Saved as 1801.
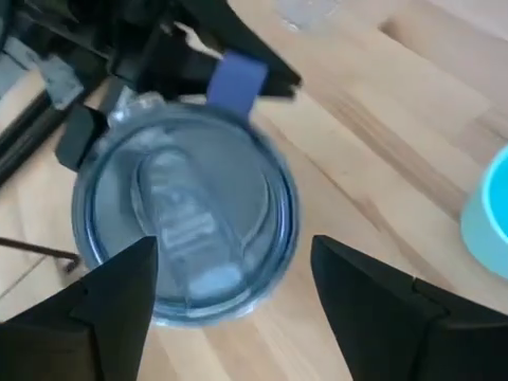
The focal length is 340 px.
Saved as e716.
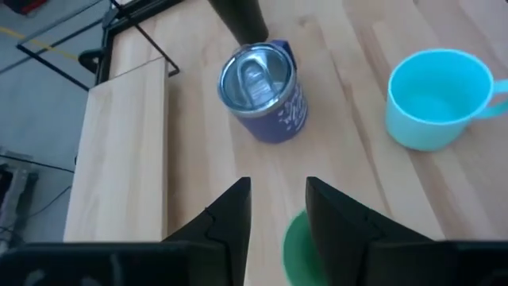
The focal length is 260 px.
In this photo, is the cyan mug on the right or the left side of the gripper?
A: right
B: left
A
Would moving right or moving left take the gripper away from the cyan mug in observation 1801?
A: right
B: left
B
